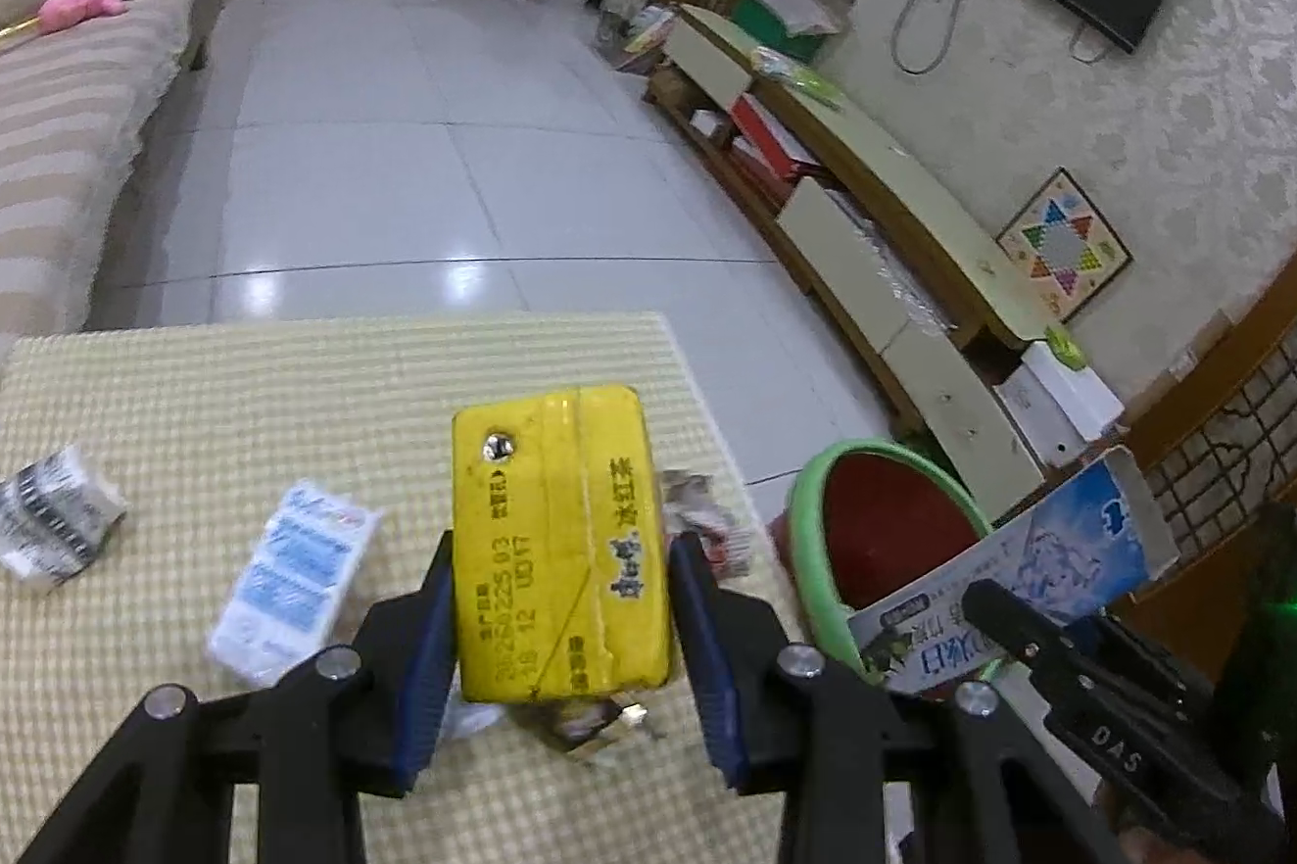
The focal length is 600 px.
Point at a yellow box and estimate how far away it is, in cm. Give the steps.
Location: (557, 540)
Edge pixels: (453, 552), (661, 536)
Apparent size = √((661 − 453)² + (552 − 536)²) = 209 px
Real size ≈ 3.8 cm
Depth = focal length × real size / apparent size = 600 × 3.8 / 209 = 10.9 cm
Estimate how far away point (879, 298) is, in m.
1.242
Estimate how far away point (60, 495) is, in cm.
22.9
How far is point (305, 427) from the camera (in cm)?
35.7
